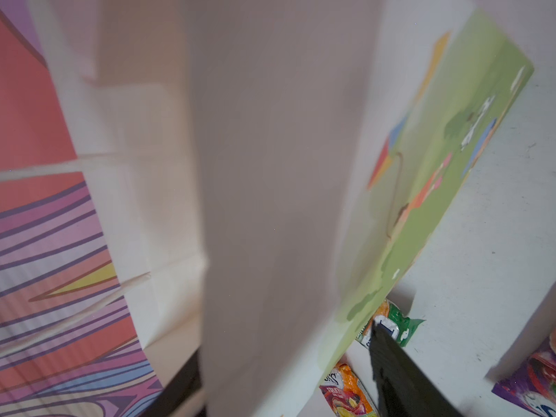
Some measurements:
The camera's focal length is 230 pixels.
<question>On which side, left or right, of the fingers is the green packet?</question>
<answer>Right.</answer>
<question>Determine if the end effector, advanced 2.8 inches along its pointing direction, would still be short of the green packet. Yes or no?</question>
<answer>Yes.</answer>
